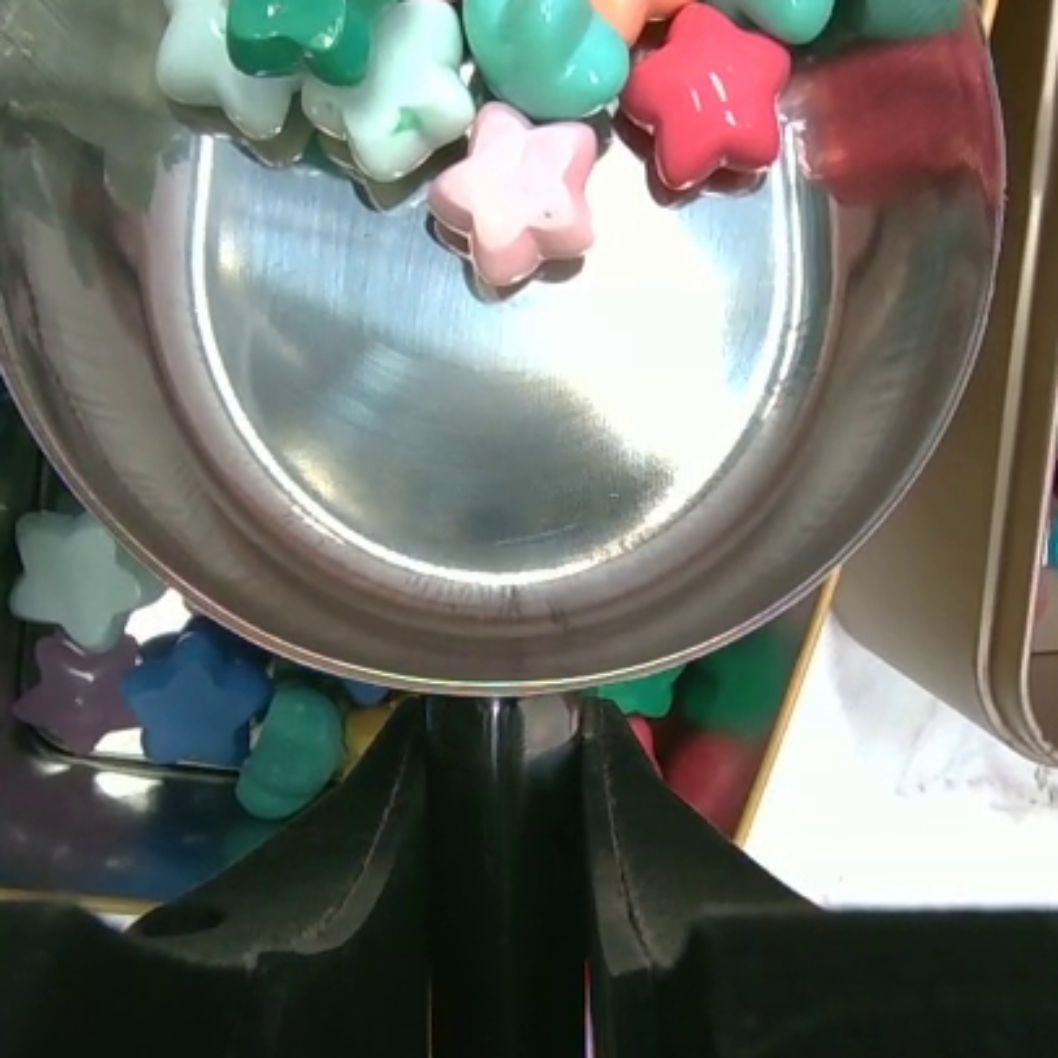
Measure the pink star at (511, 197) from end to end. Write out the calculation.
Physical span ≈ 2.2 cm
Endpoints: (507, 285), (516, 114)
Span in pixels = √((516 - 507)² + (285 - 114)²) = 171 px
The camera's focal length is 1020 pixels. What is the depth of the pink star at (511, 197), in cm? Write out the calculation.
Depth = focal length · physical span / span in pixels = 1020 · 2.2 / 171 = 13.1 cm
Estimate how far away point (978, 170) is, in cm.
12.7
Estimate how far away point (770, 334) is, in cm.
14.5
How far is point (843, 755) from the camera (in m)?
0.216
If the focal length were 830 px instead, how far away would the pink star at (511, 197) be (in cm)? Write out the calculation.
Depth = focal length · physical span / span in pixels = 830 · 2.2 / 171 = 10.7 cm
